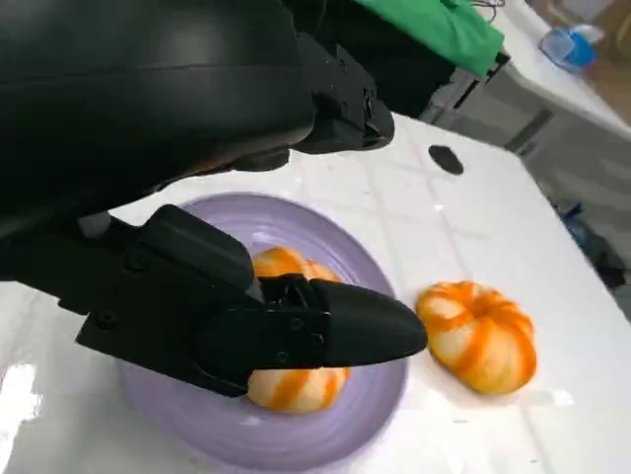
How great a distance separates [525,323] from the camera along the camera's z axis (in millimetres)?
314

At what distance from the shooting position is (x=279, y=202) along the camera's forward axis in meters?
0.311

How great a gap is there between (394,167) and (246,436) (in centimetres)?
34.8

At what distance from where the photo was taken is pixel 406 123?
0.557m

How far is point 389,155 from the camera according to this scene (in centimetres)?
48.2

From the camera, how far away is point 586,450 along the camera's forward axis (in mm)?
321

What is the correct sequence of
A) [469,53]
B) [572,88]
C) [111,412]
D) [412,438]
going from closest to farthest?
1. [111,412]
2. [412,438]
3. [469,53]
4. [572,88]

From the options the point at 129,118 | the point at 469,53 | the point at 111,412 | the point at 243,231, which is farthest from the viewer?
the point at 469,53

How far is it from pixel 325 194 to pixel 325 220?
0.237 feet

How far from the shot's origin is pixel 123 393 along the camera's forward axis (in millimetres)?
209

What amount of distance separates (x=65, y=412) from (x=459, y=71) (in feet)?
2.519

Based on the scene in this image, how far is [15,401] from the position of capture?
0.188 m

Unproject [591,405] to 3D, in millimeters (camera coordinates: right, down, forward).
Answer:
(252, 156, 358)

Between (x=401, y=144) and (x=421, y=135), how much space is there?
0.058 metres

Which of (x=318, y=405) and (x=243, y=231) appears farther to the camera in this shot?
(x=243, y=231)

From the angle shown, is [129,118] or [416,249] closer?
[129,118]

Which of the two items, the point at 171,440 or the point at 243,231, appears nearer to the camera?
the point at 171,440

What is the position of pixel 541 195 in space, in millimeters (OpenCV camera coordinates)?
(345, -68, 601)

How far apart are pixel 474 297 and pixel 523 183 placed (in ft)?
1.113

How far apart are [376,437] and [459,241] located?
26.7 cm

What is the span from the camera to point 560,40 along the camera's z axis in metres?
0.962

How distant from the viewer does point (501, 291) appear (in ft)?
1.335

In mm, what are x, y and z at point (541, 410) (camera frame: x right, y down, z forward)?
(189, 147, 328)
